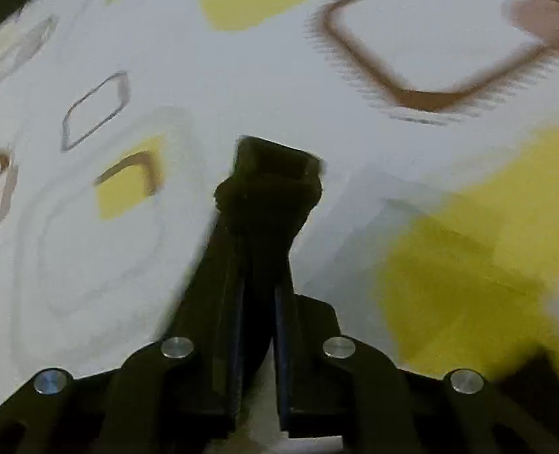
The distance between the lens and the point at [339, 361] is 7.5 cm.
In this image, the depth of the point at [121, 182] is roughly 38.1 cm.
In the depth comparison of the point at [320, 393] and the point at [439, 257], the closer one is the point at [320, 393].
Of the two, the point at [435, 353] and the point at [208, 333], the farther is the point at [435, 353].
